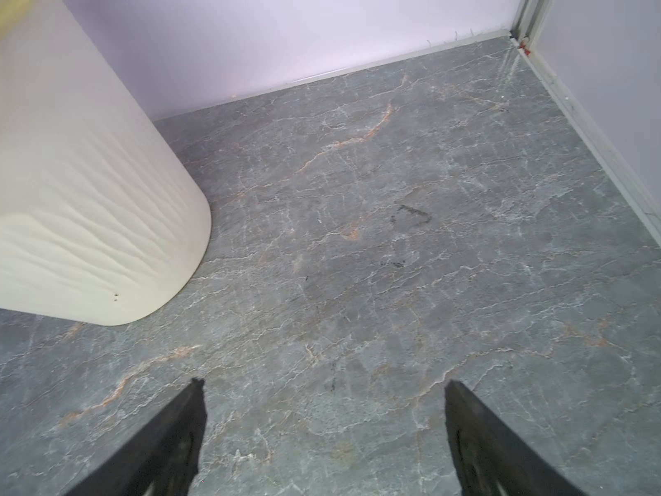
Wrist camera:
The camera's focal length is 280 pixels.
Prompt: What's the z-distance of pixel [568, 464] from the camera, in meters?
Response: 0.237 m

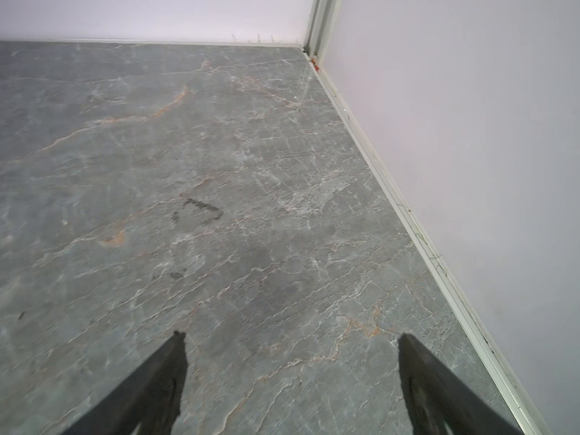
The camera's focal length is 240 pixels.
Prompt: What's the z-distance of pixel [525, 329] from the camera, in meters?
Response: 0.257 m

